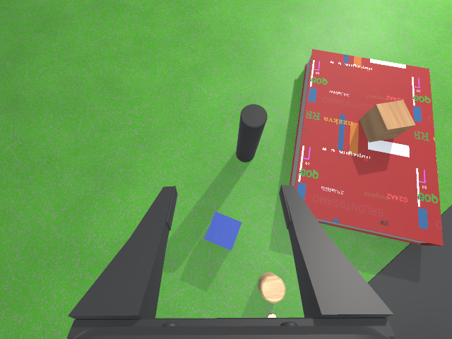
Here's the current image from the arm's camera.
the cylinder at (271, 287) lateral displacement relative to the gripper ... 39 millimeters right
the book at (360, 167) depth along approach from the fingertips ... 76 millimeters
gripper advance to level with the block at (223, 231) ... 20 millimeters
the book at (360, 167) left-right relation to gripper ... Right
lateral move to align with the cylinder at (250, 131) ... 19 millimeters right
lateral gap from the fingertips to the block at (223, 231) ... 4 millimeters left
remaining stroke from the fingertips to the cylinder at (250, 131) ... 66 millimeters
